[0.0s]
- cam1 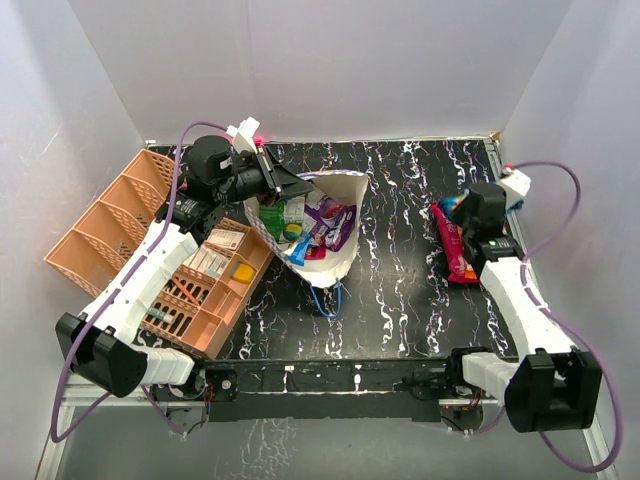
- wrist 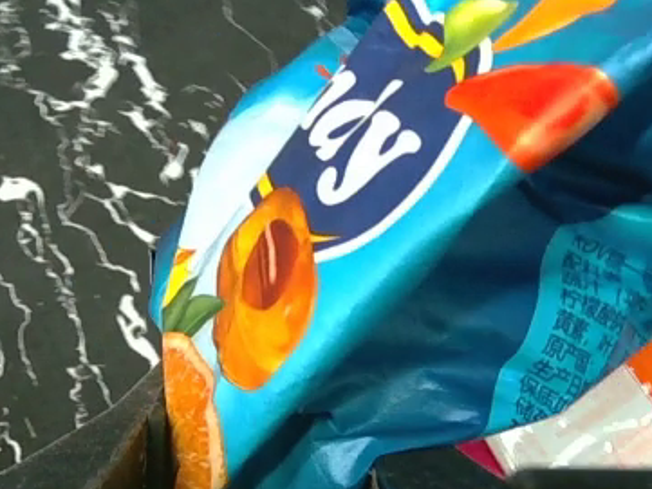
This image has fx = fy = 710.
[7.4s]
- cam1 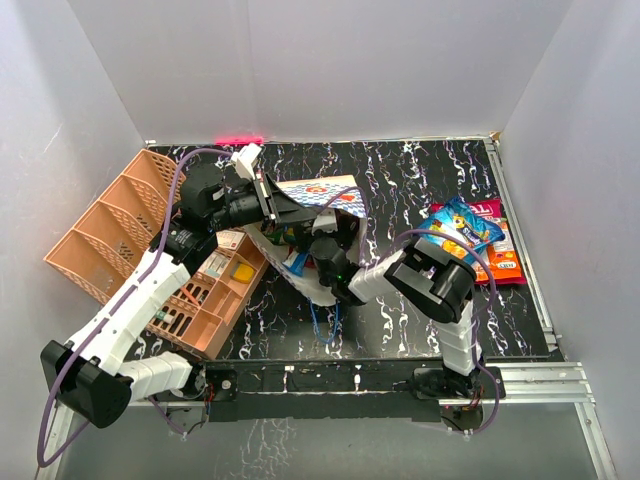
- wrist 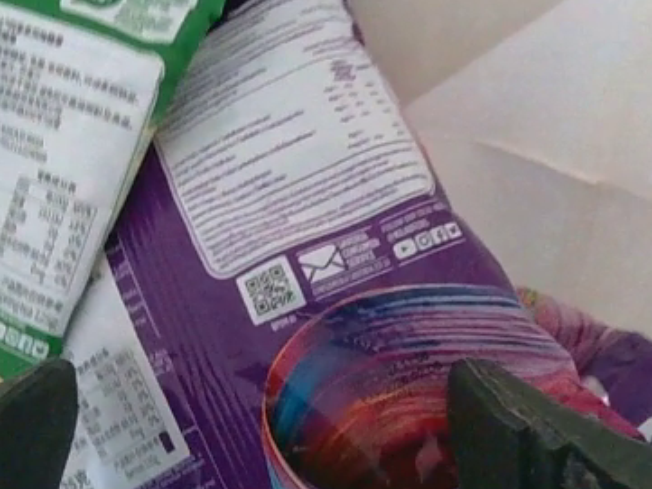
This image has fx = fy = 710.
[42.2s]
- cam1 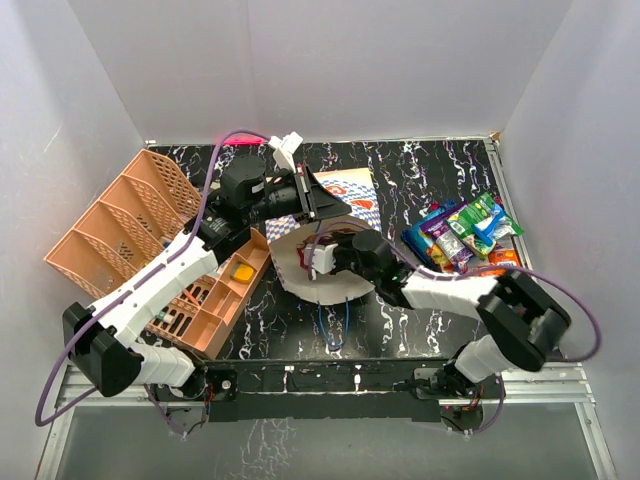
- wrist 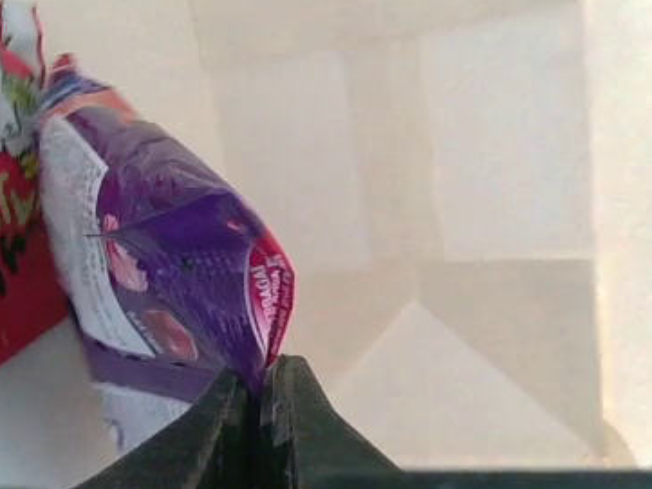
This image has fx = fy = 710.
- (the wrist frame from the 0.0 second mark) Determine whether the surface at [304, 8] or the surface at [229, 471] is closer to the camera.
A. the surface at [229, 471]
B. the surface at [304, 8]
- A
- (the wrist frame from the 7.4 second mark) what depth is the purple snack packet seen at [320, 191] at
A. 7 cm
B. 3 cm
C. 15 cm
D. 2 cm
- C
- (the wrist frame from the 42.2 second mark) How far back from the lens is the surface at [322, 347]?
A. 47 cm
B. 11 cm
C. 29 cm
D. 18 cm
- C
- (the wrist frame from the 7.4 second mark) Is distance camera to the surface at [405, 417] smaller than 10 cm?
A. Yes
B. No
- B
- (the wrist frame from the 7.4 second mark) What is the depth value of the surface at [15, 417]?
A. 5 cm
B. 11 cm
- B
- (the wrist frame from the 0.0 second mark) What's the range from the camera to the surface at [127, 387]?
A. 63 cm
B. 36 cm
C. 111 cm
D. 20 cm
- B
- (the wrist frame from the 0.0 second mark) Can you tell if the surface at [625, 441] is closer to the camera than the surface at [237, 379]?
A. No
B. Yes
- A
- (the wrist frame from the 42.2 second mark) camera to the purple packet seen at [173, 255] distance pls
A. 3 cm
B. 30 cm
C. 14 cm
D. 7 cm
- C
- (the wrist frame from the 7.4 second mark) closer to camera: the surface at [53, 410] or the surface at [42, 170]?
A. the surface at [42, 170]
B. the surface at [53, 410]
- B
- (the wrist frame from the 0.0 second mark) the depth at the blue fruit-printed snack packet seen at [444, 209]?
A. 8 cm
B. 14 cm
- A
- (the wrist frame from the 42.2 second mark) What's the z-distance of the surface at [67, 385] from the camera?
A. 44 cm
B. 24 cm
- B
